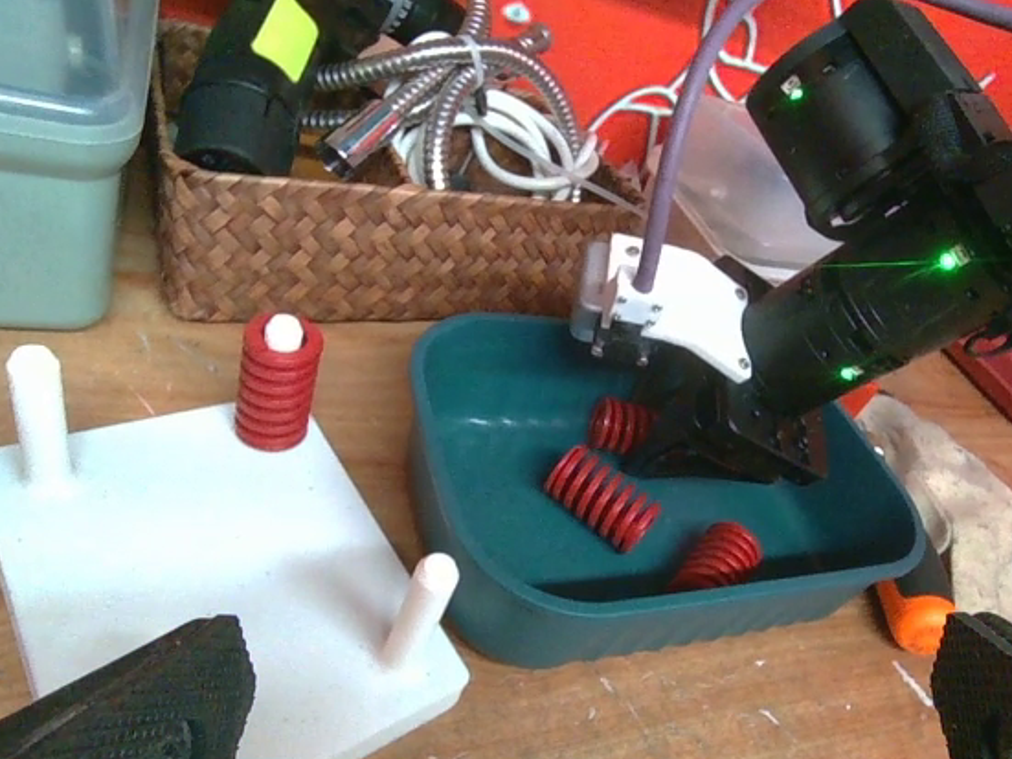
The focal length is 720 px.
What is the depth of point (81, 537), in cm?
24.7
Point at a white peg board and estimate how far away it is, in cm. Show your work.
Pixel: (188, 555)
Endpoints: (14, 445), (411, 730)
Span in the image = √((411 - 14)² + (730 - 445)²) = 489 px
Real span ≈ 16.8 cm
Distance = focal length · real span / span in the image = 720 · 16.8 / 489 = 24.7 cm
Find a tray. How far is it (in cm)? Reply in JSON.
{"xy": [629, 620], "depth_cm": 25.9}
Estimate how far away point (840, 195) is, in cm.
27.0
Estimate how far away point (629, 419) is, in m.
0.384
